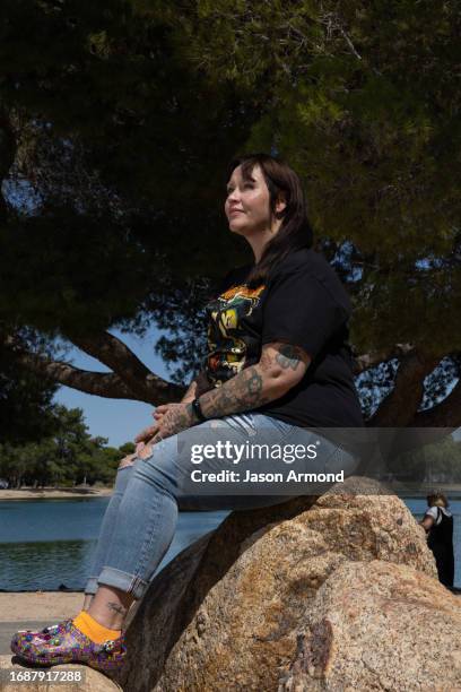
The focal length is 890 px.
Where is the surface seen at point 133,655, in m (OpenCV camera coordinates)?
(-0.35, 1.13, 3.28)

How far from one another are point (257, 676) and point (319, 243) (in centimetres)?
816

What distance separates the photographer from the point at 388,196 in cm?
759

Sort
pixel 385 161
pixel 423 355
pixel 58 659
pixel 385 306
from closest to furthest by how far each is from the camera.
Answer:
pixel 58 659 → pixel 385 161 → pixel 385 306 → pixel 423 355

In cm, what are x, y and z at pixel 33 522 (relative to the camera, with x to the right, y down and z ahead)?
(-1522, 1365, 6894)

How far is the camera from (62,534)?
1935 inches

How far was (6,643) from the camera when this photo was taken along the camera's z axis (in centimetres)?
663

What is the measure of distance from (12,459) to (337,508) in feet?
236

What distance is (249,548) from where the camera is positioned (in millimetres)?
2975

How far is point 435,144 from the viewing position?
7402mm

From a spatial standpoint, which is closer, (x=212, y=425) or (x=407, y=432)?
(x=212, y=425)

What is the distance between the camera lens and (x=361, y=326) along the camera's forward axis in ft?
30.5

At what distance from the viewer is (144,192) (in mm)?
10602

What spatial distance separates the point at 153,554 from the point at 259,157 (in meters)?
1.37

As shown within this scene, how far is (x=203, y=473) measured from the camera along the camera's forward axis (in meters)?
2.68

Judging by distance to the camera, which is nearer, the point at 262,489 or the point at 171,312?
the point at 262,489

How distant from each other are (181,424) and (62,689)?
2.82 feet

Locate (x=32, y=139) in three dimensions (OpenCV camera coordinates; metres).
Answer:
(-2.65, -2.76, 11.95)

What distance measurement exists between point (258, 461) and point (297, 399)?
227 millimetres

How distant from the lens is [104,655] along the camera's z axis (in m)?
2.61

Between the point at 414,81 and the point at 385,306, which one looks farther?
the point at 385,306

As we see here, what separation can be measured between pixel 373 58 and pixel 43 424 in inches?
316

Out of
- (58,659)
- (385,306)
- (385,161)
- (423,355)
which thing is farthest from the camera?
(423,355)
